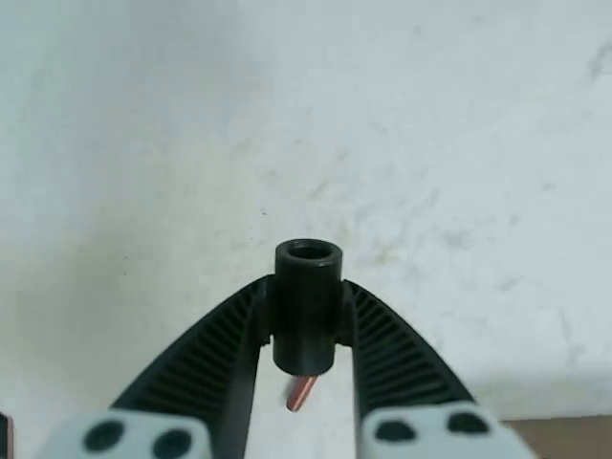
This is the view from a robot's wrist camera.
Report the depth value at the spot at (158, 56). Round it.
I'd say 26 cm.
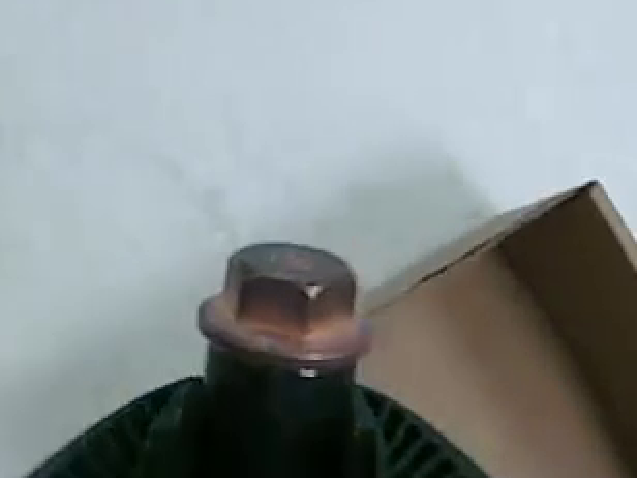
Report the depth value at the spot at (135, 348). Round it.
I'd say 25 cm.
